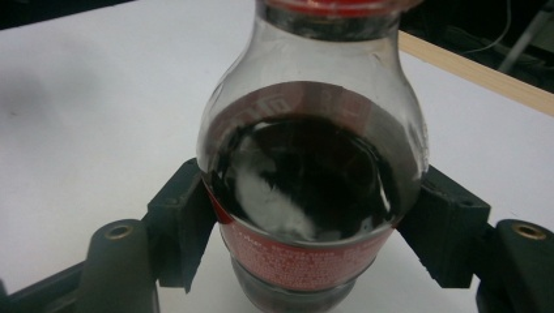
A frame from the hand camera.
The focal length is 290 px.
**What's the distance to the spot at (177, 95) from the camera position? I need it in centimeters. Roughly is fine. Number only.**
30

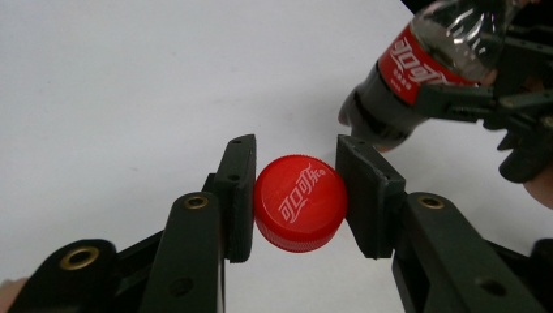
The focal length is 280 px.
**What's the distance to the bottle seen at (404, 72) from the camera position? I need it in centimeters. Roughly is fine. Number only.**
19

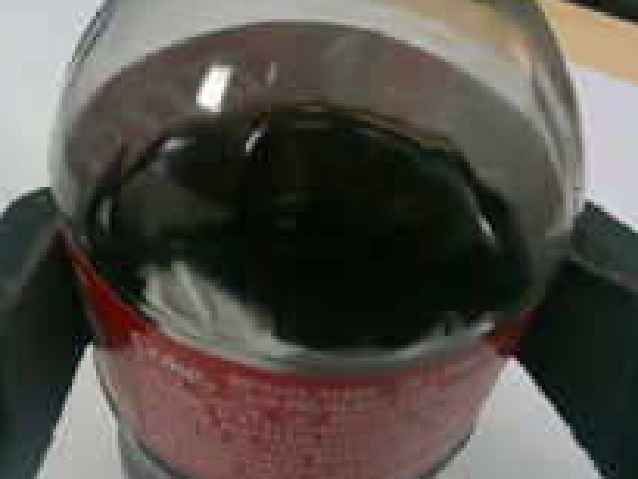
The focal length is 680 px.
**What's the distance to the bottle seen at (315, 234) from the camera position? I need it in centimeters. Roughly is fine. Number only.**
6

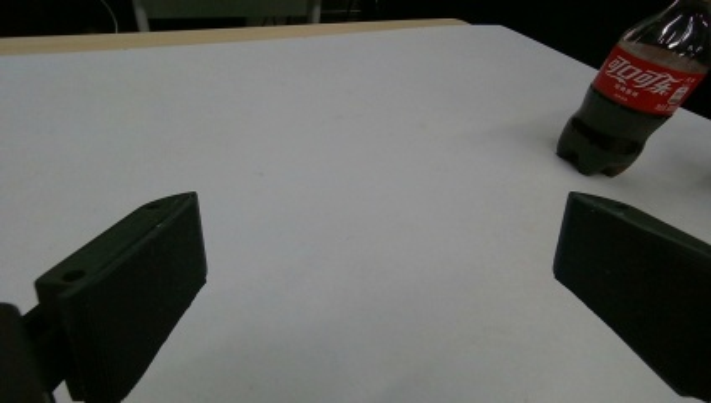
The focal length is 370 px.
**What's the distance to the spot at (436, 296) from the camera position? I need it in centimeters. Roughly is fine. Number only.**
20

